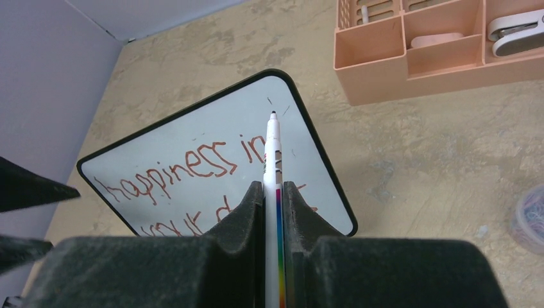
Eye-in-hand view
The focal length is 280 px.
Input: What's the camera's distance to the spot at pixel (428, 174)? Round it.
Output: approximately 34 centimetres
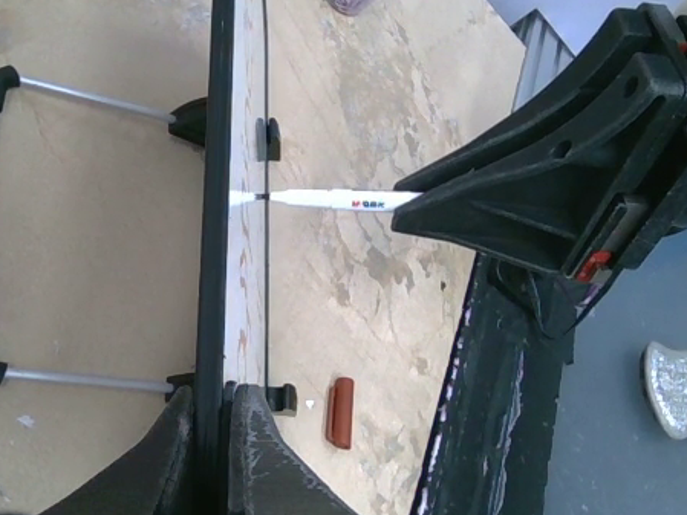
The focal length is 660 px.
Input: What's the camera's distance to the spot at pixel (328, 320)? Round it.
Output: approximately 41 centimetres
